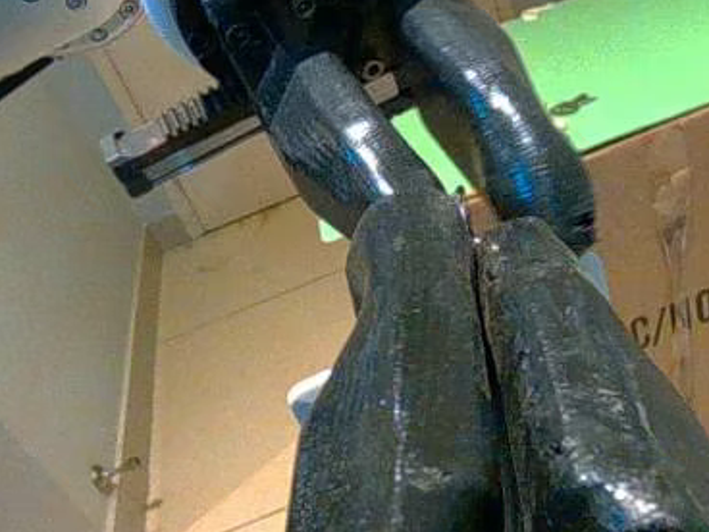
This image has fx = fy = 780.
Input: Depth of the point at <261, 53> from the viewer?
Output: 14.9 cm.
Input: Estimate how far from the lens the point at <289, 133> is.
Output: 13.6 cm.
Input: For the point at <388, 70> and the point at <528, 338>, whose distance to the camera is larger?
Output: The point at <388, 70>.
Input: What's nearer the camera in this picture, the point at <293, 76> or the point at <511, 311>?
Output: The point at <511, 311>.
Input: Distance of the point at <330, 2> from the lens?
Output: 15.9 cm.
Input: How far is it from the point at <511, 311> over to the point at <528, 338>?
Output: 0.5 cm.
Input: Estimate the real-world distance between the point at <330, 2> and the point at <388, 70>.
Output: 2.1 cm.
Input: distance the point at <261, 53> and the point at <289, 133>
Output: 2.3 cm.
